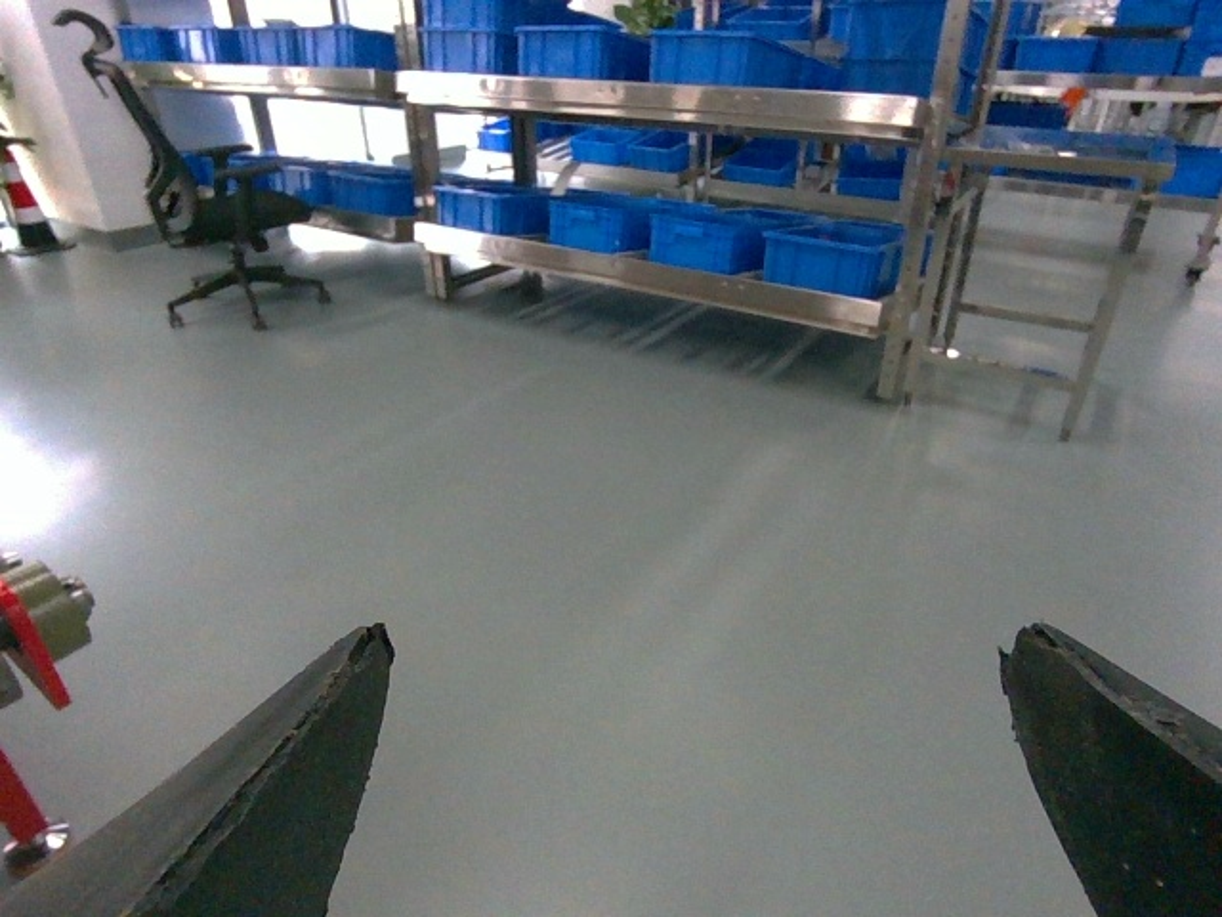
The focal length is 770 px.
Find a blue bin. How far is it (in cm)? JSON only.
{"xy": [833, 256], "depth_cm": 227.6}
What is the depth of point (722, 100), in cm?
220.7
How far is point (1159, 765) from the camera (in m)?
0.074
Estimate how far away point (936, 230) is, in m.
2.221
